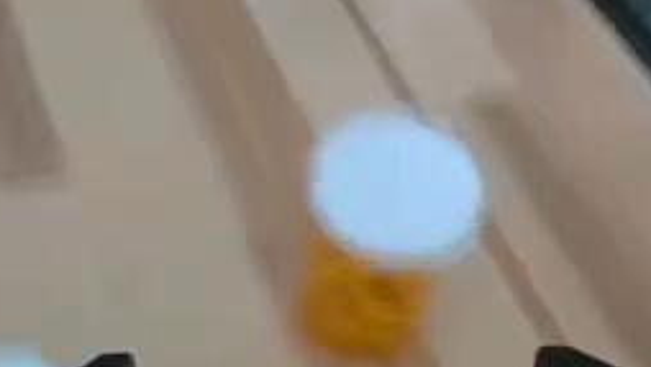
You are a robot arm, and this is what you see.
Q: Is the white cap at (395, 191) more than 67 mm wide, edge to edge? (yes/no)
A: No.
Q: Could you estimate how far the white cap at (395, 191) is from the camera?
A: I'd say 213 mm.
